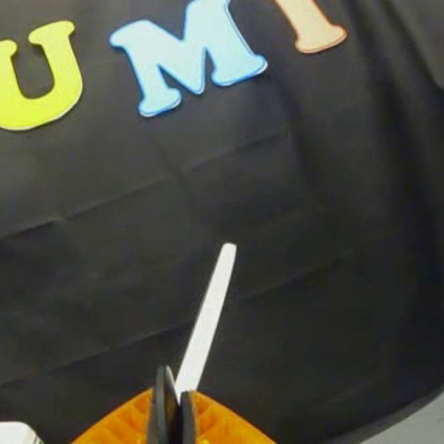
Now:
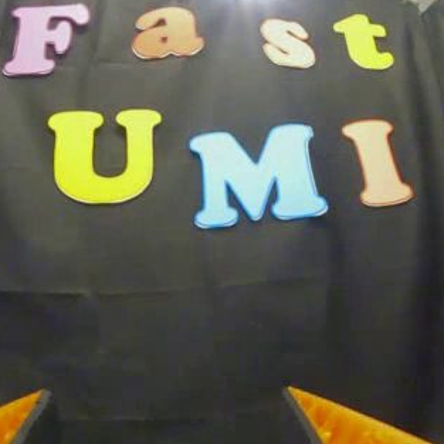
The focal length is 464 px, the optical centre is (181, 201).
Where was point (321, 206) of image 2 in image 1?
[260, 63]
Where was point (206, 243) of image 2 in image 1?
[157, 130]
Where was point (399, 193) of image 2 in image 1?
[332, 35]
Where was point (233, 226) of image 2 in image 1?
[179, 105]
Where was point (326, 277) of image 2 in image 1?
[288, 130]
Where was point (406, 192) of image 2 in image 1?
[339, 33]
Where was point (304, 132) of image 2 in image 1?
out of view
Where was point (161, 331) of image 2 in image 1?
[147, 232]
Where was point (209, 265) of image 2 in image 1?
[168, 152]
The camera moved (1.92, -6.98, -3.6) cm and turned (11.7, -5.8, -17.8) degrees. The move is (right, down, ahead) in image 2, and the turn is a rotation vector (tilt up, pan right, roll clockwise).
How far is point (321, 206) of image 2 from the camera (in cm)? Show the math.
Match in image 1: (260, 63)
Lens distortion: too large to triangulate
Estimated depth ≈ 112.7 cm
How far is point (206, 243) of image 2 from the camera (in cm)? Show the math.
Match in image 1: (157, 130)
Lens distortion: too large to triangulate
Estimated depth ≈ 110.6 cm
